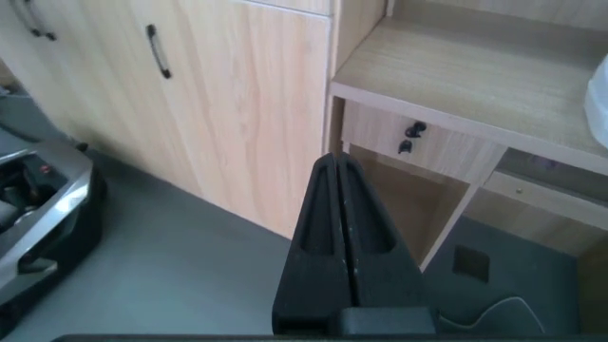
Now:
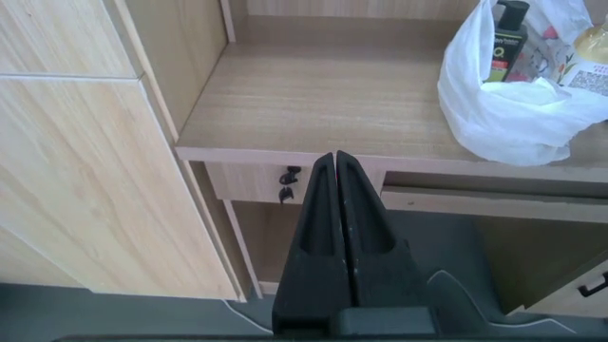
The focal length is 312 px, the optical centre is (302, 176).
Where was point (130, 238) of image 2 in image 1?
[257, 158]
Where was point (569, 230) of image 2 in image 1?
out of view
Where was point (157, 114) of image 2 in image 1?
[329, 50]
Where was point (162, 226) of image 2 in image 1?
[287, 153]
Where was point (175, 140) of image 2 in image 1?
[331, 77]
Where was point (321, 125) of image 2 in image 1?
[456, 95]
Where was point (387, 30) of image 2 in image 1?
[541, 32]
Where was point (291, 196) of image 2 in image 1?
[408, 150]
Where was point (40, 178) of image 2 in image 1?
[220, 86]
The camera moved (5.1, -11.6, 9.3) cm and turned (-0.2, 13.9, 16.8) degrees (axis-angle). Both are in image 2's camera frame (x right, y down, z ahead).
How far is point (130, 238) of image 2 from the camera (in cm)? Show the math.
Match in image 1: (257, 158)
Lens distortion: small
Without the rotation = (257, 158) rotated by (0.2, -13.9, -16.8) degrees = (173, 182)
Shift in y = 182 - 238 = -56 px
Pixels from centre = 182 - 176 = 6 px
Depth = (focal length · move down - pixels from centre · move ahead) / shift = (312 · (-11.6) - 6 · 9.3) / (-56) = (-3619.2 - 55.8) / (-56) = -3675 / (-56) = 65.6 cm
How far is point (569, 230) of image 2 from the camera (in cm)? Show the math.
Match in image 1: out of view, so can't triangulate
Estimated depth ≈ 74.8 cm
